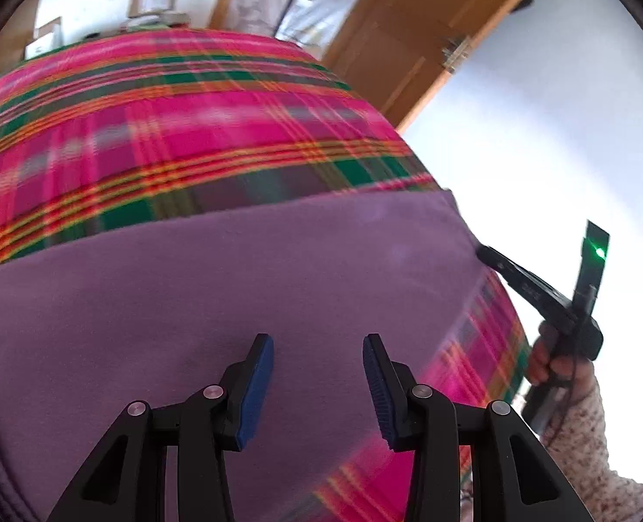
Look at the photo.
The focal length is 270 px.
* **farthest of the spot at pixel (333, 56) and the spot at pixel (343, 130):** The spot at pixel (333, 56)
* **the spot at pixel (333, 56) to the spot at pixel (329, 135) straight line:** 63.6 inches
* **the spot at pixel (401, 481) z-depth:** 4.2 inches
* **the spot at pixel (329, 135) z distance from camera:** 9.7 inches
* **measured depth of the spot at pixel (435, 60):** 29.3 inches
